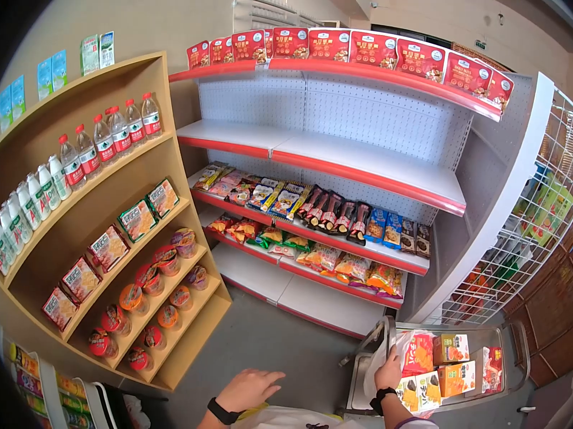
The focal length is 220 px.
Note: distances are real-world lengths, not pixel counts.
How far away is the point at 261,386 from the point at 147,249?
120.3 cm

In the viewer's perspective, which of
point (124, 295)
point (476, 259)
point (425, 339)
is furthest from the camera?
point (124, 295)

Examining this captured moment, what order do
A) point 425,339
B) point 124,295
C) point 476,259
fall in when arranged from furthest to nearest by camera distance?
point 124,295 → point 425,339 → point 476,259

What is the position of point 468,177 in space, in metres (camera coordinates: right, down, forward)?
(0.835, -0.183, 0.748)

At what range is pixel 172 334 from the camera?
3.465 feet

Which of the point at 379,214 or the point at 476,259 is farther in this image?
the point at 379,214

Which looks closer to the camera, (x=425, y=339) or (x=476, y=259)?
(x=476, y=259)

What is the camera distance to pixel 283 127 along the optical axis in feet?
3.477

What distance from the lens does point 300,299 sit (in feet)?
4.652

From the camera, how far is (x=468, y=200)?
69.2cm

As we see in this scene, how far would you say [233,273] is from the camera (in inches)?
63.32

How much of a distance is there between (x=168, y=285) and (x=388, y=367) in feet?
3.393

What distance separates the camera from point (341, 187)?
110.1 centimetres

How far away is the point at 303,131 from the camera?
3.367 feet

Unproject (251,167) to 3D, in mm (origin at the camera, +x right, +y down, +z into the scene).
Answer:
(-223, -294, 1336)

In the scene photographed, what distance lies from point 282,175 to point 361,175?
64.2 centimetres

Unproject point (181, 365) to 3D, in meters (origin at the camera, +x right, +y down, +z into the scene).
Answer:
(-0.802, 1.084, 1.188)

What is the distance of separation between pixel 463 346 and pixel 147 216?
138.7 centimetres

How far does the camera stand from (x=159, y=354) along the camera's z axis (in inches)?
37.60

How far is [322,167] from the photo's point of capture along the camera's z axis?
28.19 inches

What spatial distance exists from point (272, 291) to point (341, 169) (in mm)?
1125

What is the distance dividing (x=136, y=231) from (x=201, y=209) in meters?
1.030
